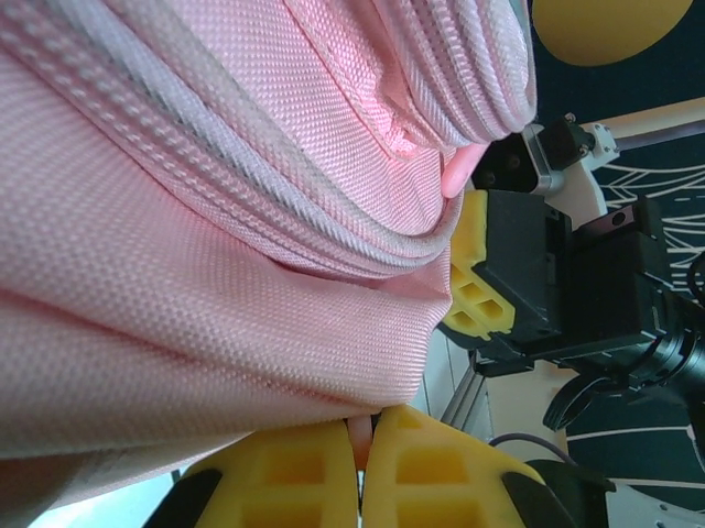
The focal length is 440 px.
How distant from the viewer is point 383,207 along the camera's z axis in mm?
98

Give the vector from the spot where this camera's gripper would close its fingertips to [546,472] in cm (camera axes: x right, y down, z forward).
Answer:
(17.2, 14.7, 28.7)

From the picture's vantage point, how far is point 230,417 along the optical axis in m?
0.068

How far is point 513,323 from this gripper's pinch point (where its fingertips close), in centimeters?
10.2

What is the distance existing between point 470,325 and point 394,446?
12.5 centimetres

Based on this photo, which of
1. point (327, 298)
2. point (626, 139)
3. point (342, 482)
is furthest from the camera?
point (626, 139)

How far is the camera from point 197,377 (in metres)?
0.064

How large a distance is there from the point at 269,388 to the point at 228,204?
30 millimetres

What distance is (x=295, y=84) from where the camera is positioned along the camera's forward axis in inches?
3.02

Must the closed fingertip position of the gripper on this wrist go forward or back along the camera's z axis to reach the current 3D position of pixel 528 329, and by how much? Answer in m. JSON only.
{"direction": "forward", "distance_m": 0.079}

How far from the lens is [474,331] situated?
7.47 inches

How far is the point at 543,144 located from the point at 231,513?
23.2cm

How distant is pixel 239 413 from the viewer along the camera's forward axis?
0.223ft

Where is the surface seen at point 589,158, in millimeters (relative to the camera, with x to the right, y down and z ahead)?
(128, -58, 231)

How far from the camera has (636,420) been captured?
0.606 meters

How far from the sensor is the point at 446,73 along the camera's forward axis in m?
0.083

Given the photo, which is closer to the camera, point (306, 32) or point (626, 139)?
point (306, 32)

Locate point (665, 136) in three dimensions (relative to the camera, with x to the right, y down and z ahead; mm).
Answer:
(404, -166, 552)

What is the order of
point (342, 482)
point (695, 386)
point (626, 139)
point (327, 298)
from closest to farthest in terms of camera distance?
point (342, 482) → point (327, 298) → point (695, 386) → point (626, 139)

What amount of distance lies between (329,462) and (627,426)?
70.3cm

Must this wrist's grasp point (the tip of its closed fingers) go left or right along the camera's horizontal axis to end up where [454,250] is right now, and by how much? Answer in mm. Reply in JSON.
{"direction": "right", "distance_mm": 37}

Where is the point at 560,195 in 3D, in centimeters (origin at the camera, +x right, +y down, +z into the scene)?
(11.2, -3.8, 23.2)

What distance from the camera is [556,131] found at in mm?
229

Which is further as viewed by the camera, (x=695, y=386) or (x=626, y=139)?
(x=626, y=139)

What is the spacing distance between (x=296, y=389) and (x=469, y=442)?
0.099ft

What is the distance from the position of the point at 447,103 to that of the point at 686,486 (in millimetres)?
704

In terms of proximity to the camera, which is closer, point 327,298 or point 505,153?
point 327,298
